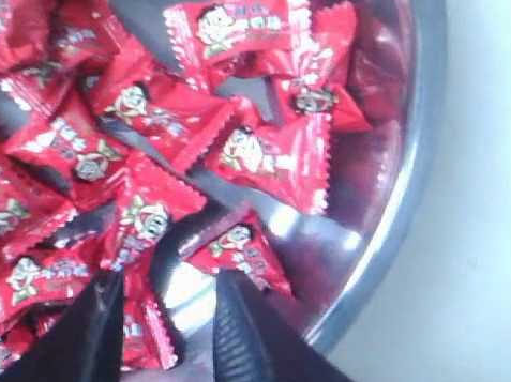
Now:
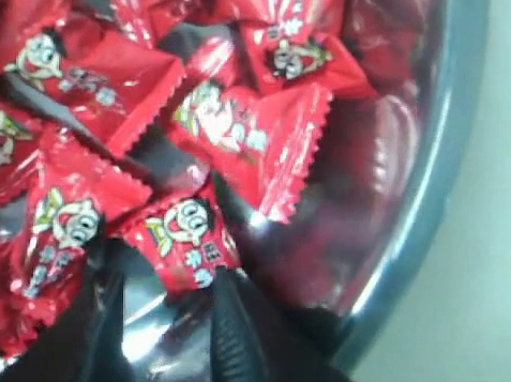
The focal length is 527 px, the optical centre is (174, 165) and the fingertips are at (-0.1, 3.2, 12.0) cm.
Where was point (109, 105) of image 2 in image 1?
[177, 135]
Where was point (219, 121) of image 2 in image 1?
[253, 154]
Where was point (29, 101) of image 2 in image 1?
[119, 134]
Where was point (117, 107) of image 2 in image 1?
[182, 136]
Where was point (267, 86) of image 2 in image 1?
[290, 120]
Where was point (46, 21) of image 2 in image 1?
[137, 77]
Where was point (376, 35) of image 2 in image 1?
[372, 85]
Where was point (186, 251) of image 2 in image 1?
[233, 254]
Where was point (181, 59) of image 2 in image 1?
[229, 102]
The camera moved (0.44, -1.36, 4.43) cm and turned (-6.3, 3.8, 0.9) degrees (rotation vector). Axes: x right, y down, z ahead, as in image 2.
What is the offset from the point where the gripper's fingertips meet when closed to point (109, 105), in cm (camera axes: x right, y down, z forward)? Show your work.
Same point in image 1: (177, 135)
Lens distortion: small
Without the rotation = (177, 135) rotated by (6.3, -3.8, -0.9) degrees = (141, 76)
Shift in x = 141 - 109 = 32 px
Pixels from centre = 141 - 174 = -33 px
Depth = (focal length · move right - pixels from centre · move ahead) / shift = (527 · 0.44 - (-33) · 4.43) / 32 = (231.88 - (-146.19)) / 32 = 378.07 / 32 = 11.8 cm
Right of the camera = (x - centre x) · depth / focal length = (109 - 174) · 11.8 / 527 = -1.5 cm
Down from the camera = (y - centre y) · depth / focal length = (105 - 165) · 11.8 / 527 = -1.3 cm
Offset = (right, down, depth) - fingertips = (-1.5, -1.3, 11.8) - (-0.1, 3.2, 12.0) = (-1.4, -4.5, -0.2) cm
Would closing now pinch that exact spot? no
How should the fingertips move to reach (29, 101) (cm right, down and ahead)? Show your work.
Same point in image 1: (119, 134)
Lens distortion: small
Without the rotation = (119, 134) rotated by (6.3, -3.8, -0.9) degrees = (81, 76)
Shift in x = 81 - 29 = 52 px
Pixels from centre = 81 - 174 = -93 px
Depth = (focal length · move right - pixels from centre · move ahead) / shift = (527 · 0.44 - (-93) · 4.43) / 52 = (231.88 - (-411.99)) / 52 = 643.87 / 52 = 12.4 cm
Right of the camera = (x - centre x) · depth / focal length = (29 - 174) · 12.4 / 527 = -3.4 cm
Down from the camera = (y - centre y) · depth / focal length = (101 - 165) · 12.4 / 527 = -1.5 cm
Offset = (right, down, depth) - fingertips = (-3.4, -1.5, 12.4) - (-0.1, 3.2, 12.0) = (-3.3, -4.7, 0.4) cm
Would closing now pinch that exact spot? no
